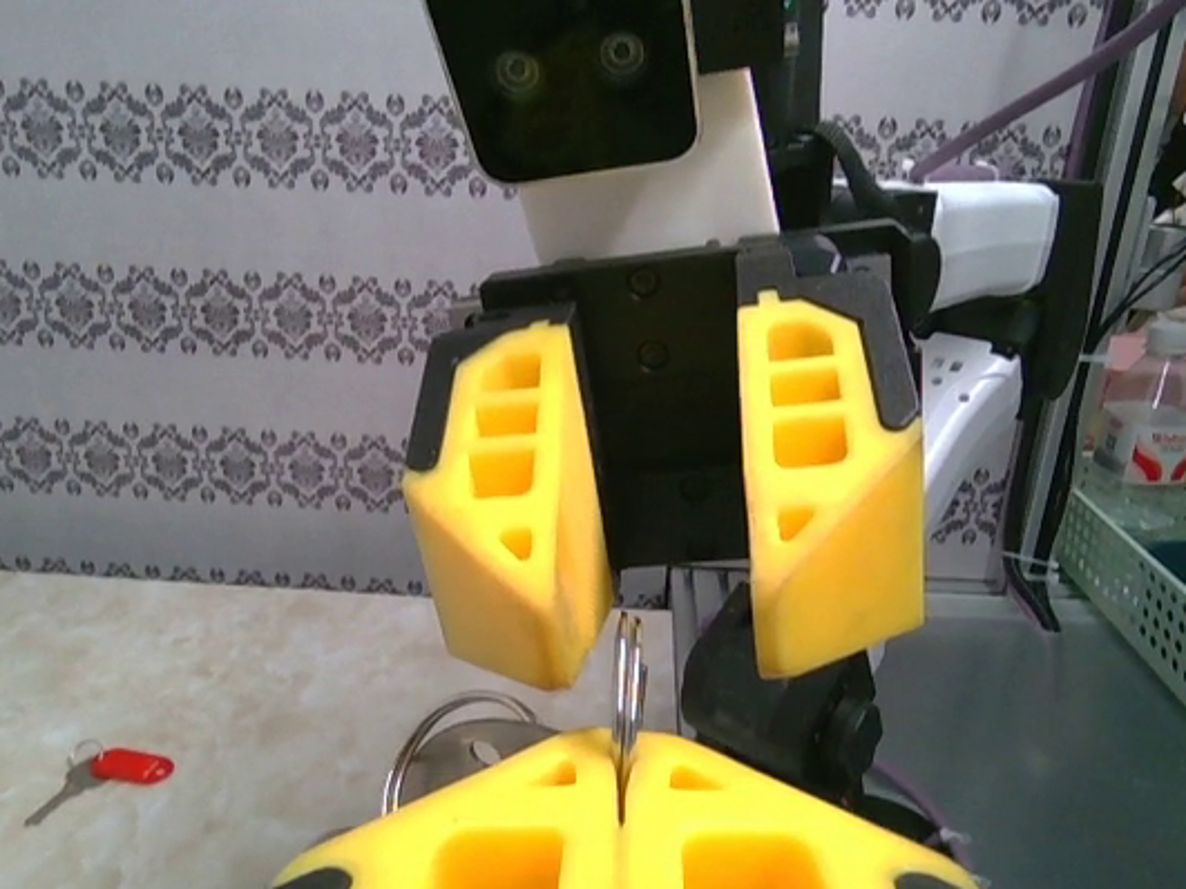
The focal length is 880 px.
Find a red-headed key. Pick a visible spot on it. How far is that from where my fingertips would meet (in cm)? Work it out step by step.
Where the fingertips would meet: pixel (622, 779), depth: about 9.4 cm
Red-headed key: pixel (117, 765), depth: about 50.3 cm
Forward = object depth - fingertip depth = 50.3 - 9.4 = 40.9 cm
Right of the fingertips: about -28.8 cm
Down from the fingertips: about 14.3 cm
Total distance = sqrt(forward^2 + right^2 + down^2) = sqrt(40.9^2 + (-28.8)^2 + 14.3^2) = 52.0 cm
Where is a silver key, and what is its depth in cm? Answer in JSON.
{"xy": [77, 780], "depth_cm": 49.4}
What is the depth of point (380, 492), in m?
0.747
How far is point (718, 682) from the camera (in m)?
0.403
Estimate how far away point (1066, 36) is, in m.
0.606
